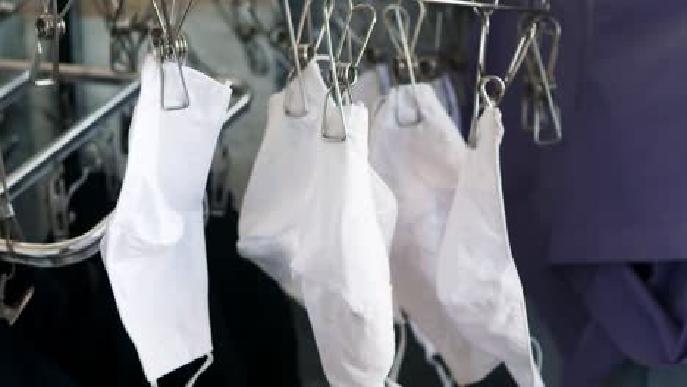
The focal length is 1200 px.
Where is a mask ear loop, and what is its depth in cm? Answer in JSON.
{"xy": [400, 349], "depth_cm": 69.3}
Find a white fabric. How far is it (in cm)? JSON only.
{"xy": [165, 223], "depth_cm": 58.0}
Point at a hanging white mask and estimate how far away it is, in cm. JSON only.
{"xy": [291, 182], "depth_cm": 62.9}
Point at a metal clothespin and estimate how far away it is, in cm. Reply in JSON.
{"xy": [542, 84], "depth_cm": 70.0}
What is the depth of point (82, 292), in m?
0.735
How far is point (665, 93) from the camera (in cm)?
67.5
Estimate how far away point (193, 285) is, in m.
0.609
